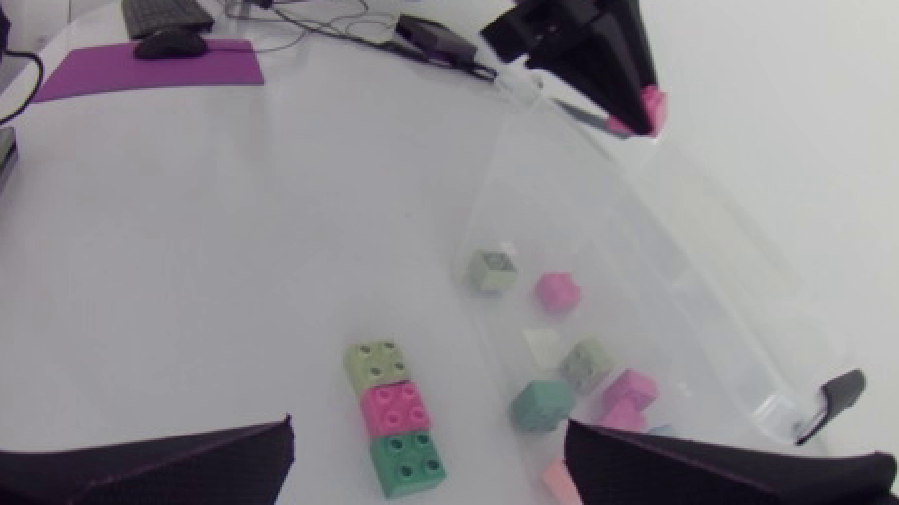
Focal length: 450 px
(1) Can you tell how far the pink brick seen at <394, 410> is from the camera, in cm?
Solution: 25.2 centimetres
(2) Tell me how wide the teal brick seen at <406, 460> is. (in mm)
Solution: 35 millimetres
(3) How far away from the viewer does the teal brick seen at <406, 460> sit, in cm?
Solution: 23.2 centimetres
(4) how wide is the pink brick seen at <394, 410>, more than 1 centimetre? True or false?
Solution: True
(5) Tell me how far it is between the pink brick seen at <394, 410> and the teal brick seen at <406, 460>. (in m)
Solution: 0.032 metres
